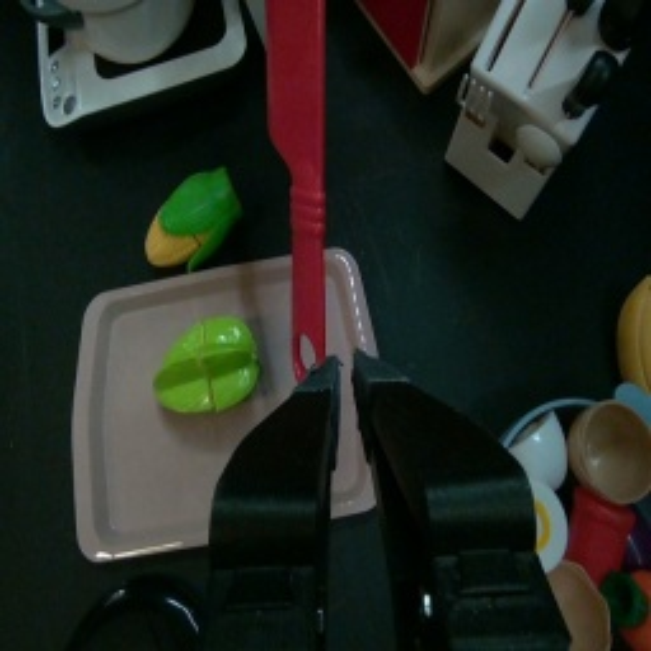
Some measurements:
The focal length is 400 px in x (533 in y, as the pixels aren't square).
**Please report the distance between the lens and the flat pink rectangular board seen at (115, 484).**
I'd estimate 0.254 metres.

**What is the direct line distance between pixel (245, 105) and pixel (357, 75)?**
It comes to 0.095 metres.

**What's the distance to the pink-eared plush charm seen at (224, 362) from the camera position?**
I'd need a view that shows the pink-eared plush charm, and this one doesn't.

